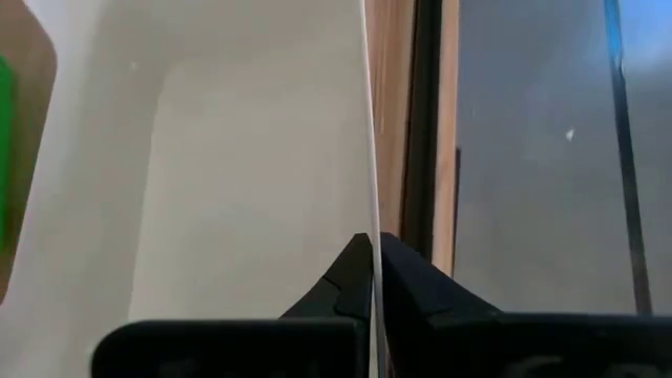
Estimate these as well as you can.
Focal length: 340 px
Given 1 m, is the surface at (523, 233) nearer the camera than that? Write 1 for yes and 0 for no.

0

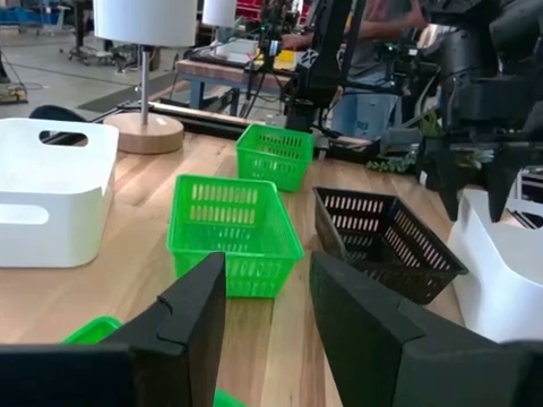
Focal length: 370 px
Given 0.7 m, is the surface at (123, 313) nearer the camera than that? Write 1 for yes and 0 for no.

1

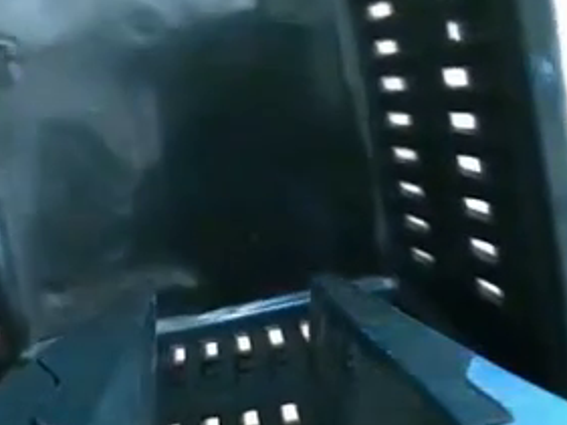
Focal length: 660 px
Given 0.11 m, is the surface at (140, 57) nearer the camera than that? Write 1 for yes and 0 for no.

0

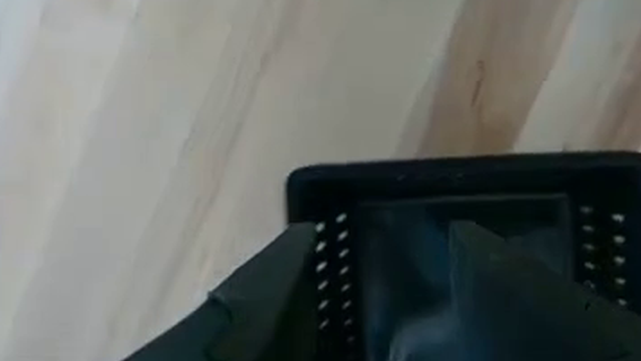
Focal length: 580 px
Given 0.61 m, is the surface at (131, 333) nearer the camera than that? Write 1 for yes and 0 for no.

1

